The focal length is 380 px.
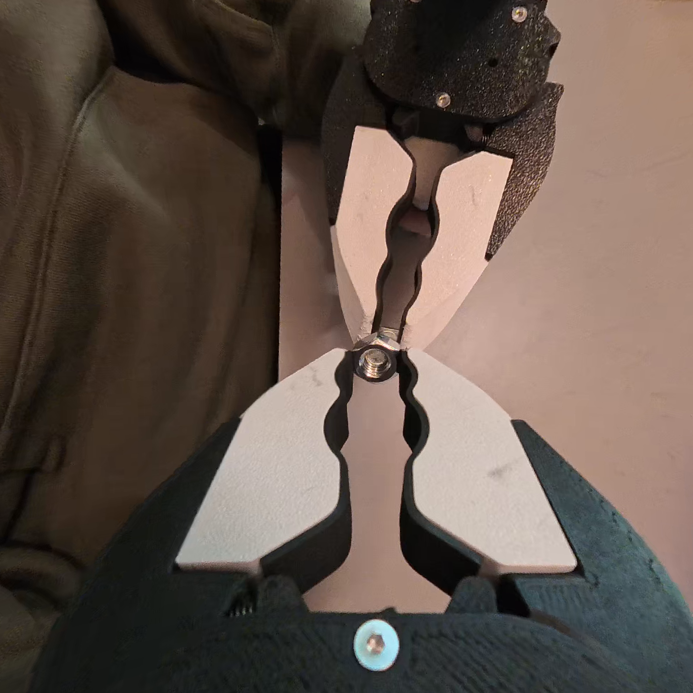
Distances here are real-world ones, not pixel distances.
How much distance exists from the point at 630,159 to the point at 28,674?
0.499m

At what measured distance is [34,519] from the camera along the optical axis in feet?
0.728

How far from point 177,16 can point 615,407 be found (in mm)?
370

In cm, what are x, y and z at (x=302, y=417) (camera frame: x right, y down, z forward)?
(-1.0, 1.8, 9.5)

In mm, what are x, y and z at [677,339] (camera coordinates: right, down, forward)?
(245, -4, 264)

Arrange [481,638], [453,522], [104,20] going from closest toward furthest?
[481,638]
[453,522]
[104,20]

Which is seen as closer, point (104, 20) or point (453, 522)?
point (453, 522)

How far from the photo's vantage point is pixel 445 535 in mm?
64

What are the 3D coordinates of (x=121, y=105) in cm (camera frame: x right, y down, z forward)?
(-11.6, -12.5, 22.5)

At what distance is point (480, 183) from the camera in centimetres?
15.4

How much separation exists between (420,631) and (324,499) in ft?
0.097

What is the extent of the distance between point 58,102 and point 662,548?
427mm

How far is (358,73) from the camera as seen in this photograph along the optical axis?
6.51 inches

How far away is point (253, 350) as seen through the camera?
0.252 m

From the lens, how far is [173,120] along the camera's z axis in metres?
0.245

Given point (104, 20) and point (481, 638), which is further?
point (104, 20)

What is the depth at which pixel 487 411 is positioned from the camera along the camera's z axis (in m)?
0.094

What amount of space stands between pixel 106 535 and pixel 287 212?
0.763 ft

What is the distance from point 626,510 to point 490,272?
0.190m

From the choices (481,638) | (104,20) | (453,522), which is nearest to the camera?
(481,638)

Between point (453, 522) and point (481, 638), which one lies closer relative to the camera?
point (481, 638)

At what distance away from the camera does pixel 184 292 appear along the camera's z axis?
0.220 metres

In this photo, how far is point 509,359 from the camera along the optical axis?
258 millimetres
